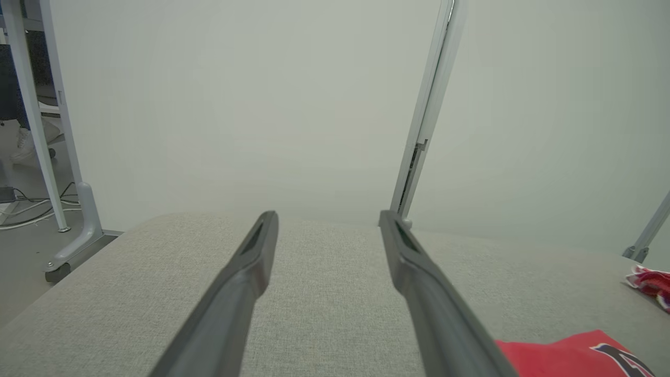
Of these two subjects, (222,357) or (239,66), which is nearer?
(222,357)

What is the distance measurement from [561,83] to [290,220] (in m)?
0.85

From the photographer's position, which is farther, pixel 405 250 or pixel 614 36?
pixel 614 36

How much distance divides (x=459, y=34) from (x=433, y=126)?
0.24m

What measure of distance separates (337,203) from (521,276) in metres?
0.53

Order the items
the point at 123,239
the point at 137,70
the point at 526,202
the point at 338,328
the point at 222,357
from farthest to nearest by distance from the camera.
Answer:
the point at 526,202 → the point at 137,70 → the point at 123,239 → the point at 338,328 → the point at 222,357

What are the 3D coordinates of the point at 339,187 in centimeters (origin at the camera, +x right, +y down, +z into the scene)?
(0.9, -3.6, 80.5)

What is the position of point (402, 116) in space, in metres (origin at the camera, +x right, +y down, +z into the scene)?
(0.189, -0.235, 0.732)

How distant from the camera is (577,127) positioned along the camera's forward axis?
763 millimetres

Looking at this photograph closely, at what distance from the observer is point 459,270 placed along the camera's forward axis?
381mm

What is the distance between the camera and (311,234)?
431mm

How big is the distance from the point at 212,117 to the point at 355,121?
39.9cm

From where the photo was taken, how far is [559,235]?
0.92 m

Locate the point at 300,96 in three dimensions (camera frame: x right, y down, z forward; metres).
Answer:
(-0.100, -0.279, 0.696)

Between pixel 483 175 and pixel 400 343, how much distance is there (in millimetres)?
723

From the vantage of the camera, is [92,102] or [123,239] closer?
[123,239]

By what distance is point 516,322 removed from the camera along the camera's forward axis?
0.29m

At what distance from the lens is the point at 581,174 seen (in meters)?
0.83

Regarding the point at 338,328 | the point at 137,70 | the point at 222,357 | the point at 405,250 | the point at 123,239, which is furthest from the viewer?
the point at 137,70

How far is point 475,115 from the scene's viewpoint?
737 mm

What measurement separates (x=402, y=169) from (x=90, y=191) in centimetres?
98.0

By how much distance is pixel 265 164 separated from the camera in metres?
0.76

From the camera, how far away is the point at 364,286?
1.044 feet
